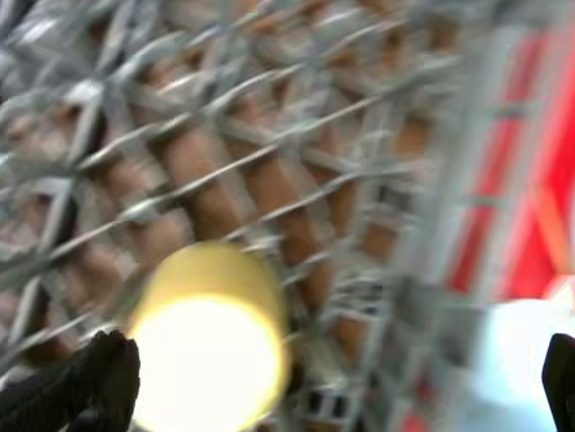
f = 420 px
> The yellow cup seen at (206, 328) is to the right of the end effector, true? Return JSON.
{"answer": false}
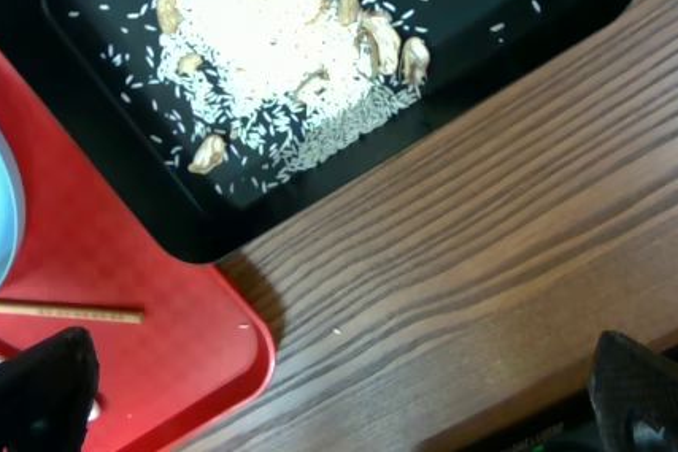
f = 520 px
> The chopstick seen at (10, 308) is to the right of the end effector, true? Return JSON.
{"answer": false}
